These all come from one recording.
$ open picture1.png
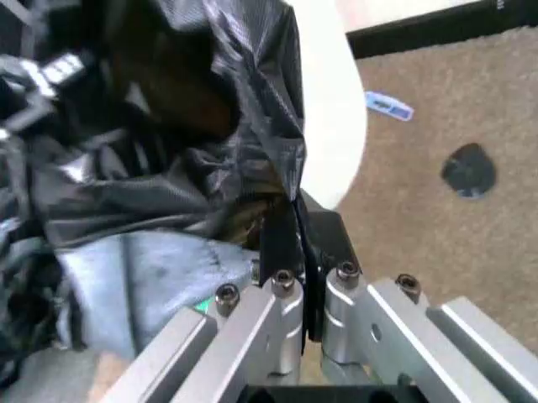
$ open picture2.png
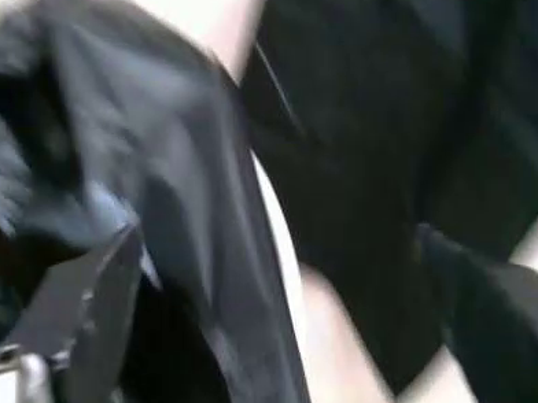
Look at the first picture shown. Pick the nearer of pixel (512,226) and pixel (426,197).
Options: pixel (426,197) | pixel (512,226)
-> pixel (512,226)
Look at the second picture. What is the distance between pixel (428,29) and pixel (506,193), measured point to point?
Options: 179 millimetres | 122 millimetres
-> 122 millimetres
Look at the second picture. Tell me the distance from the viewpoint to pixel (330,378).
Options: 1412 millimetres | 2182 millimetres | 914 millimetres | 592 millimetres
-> 592 millimetres
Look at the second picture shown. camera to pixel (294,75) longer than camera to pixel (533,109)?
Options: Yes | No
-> Yes
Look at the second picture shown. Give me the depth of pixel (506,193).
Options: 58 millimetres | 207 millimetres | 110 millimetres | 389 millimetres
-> 389 millimetres
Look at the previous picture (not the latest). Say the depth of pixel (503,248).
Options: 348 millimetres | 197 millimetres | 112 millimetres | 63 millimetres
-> 348 millimetres
